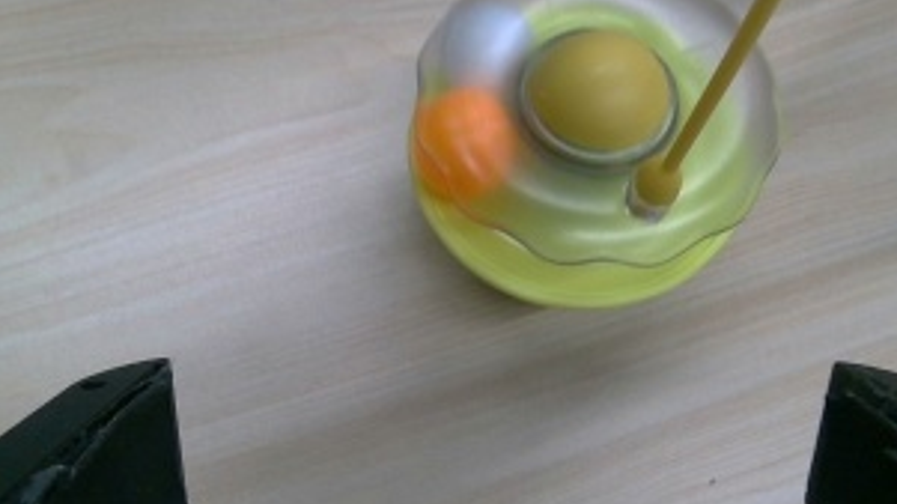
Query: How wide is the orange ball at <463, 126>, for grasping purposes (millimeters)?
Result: 24 mm
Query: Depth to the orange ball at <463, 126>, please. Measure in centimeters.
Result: 14.8 cm
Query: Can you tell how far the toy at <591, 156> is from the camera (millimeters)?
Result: 143 mm
